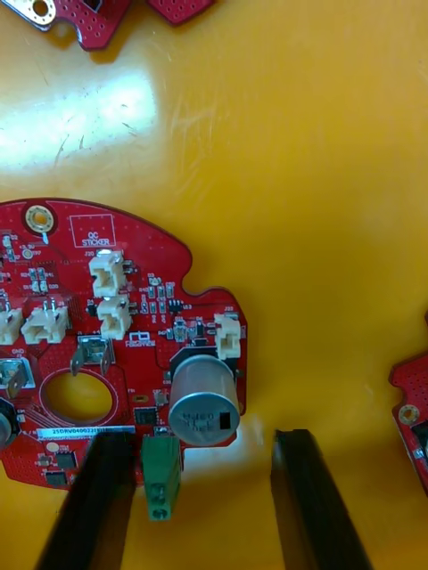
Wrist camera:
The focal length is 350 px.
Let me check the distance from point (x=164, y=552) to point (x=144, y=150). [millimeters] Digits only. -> 129
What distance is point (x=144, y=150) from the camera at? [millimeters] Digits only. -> 88
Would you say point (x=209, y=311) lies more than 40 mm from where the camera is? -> Yep
